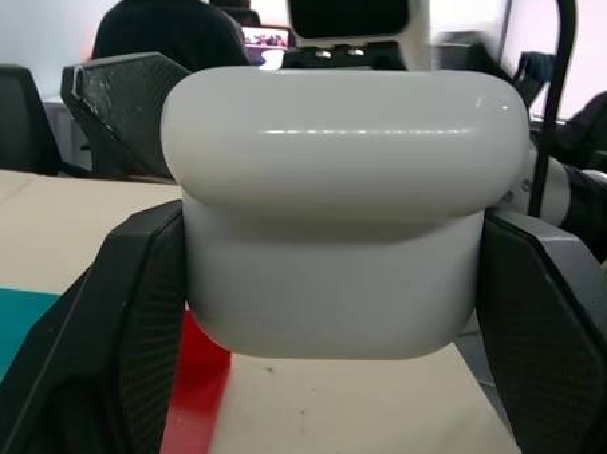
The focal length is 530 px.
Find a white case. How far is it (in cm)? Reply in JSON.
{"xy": [341, 212], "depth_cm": 7.8}
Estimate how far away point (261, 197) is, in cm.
7.7
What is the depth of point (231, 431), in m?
0.267
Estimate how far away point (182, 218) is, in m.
0.090
